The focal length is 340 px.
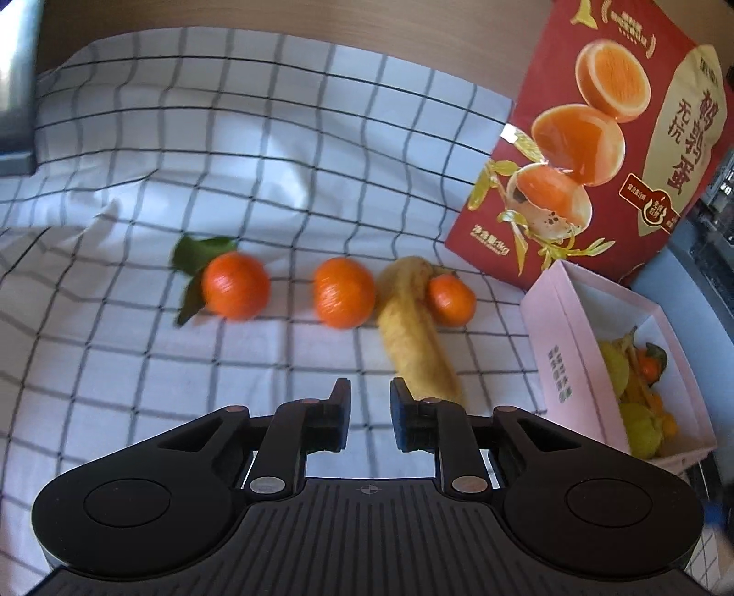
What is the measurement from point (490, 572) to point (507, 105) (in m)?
0.37

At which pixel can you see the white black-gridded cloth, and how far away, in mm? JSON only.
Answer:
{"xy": [275, 152], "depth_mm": 248}

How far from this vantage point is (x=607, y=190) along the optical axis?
0.24 metres

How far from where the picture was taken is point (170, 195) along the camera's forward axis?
0.23m

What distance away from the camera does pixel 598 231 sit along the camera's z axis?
27.0 centimetres

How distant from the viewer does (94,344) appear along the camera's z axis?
0.17m

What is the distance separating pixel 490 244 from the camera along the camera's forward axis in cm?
32.0

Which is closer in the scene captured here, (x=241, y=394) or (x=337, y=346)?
(x=241, y=394)

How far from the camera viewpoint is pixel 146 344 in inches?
7.42

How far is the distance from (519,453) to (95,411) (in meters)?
0.21

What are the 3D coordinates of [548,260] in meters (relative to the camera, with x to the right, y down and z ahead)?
(0.176, -0.041, 0.300)

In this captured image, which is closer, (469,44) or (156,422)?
(156,422)

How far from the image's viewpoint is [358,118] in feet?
0.96

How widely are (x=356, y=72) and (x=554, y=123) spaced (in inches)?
7.01

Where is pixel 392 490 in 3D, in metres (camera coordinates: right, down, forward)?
(0.005, 0.037, 0.060)

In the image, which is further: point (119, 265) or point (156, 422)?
point (119, 265)

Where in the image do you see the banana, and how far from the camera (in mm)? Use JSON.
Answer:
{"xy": [414, 330], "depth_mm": 215}

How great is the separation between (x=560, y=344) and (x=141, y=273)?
336 mm

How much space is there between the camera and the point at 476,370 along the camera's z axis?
0.25 meters
